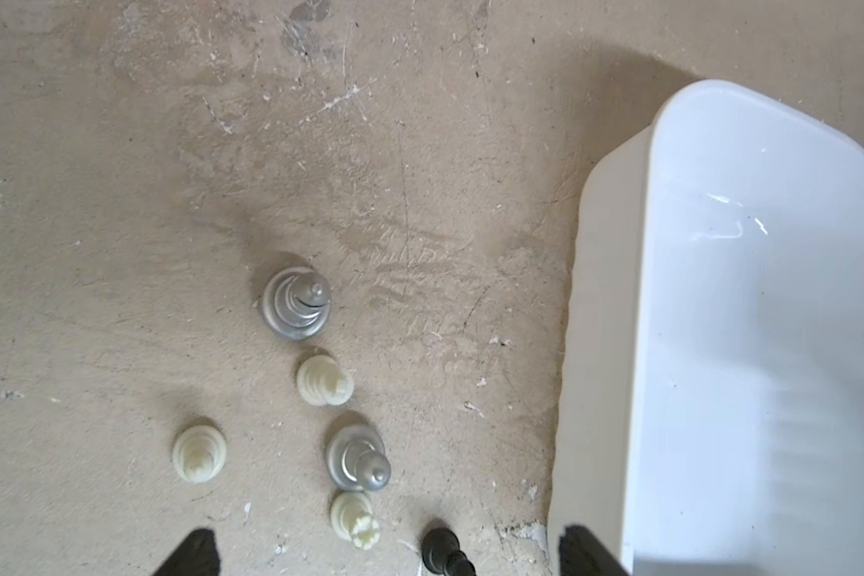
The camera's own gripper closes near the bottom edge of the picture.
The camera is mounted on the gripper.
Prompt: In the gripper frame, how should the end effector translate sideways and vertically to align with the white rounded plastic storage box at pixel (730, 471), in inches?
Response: It's 7.2 in to the right and 5.2 in down in the gripper's frame.

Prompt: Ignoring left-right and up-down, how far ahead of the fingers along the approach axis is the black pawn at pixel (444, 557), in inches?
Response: 3.1 in ahead.

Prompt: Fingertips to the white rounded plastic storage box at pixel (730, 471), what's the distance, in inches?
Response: 10.5 in.

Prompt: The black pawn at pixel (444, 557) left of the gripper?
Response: No

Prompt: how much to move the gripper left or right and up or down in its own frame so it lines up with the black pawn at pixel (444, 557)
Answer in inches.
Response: The alignment correction needed for the black pawn at pixel (444, 557) in the gripper frame is 0.8 in to the right and 4.4 in down.

